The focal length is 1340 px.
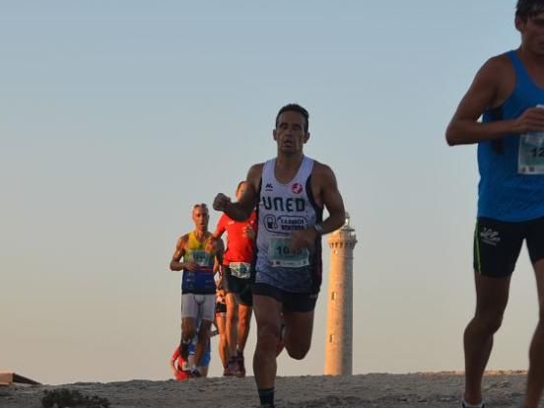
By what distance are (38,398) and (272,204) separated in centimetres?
426

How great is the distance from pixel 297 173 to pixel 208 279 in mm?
7097

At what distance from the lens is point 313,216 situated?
9.15 m

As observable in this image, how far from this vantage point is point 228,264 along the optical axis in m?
15.1

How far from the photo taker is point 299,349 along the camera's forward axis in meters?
9.43

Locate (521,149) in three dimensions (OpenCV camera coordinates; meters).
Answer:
(1.33, -0.29, 7.11)

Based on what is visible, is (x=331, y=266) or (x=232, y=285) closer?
(x=232, y=285)

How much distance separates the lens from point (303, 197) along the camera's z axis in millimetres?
9142

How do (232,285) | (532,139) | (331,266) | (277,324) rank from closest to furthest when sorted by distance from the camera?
(532,139), (277,324), (232,285), (331,266)

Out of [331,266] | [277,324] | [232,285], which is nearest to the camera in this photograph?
[277,324]

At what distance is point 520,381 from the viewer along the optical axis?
13.2m

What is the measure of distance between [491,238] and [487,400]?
13.5ft

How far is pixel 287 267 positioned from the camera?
908 cm

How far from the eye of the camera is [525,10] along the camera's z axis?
24.3 feet

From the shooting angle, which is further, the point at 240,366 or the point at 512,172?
the point at 240,366

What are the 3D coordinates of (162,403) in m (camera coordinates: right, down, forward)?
(-0.99, 1.79, 12.03)

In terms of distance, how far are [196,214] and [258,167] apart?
22.9 feet

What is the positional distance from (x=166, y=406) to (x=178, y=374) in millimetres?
4935

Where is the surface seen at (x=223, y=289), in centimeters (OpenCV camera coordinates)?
(-63, 109, 1720)

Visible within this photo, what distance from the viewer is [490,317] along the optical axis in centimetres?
739

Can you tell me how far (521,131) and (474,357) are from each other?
1355mm

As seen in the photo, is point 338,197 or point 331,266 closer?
point 338,197

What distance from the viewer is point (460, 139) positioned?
7268mm
